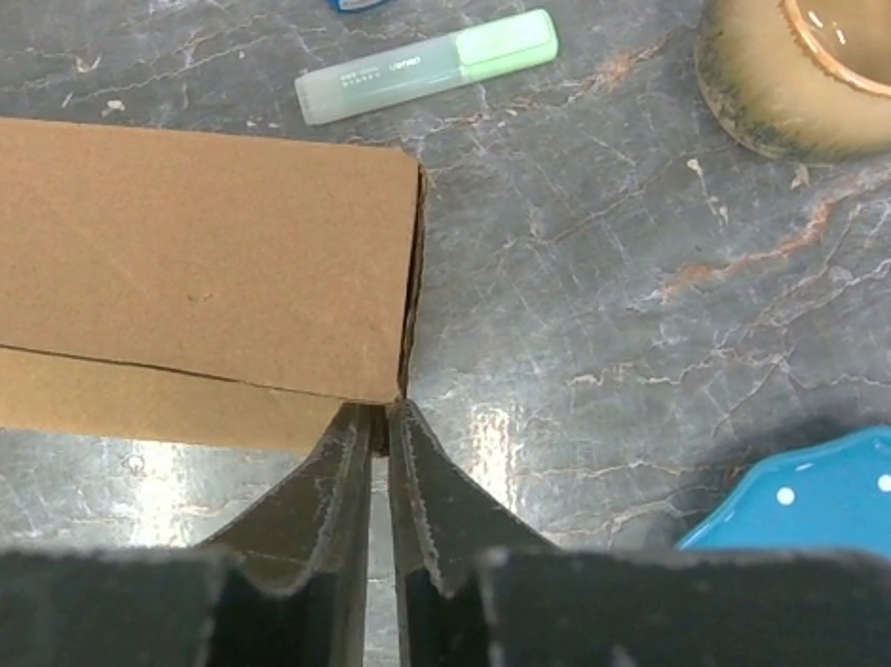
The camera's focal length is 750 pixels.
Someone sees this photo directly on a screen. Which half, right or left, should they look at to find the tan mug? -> right
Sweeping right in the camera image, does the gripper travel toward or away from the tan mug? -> toward
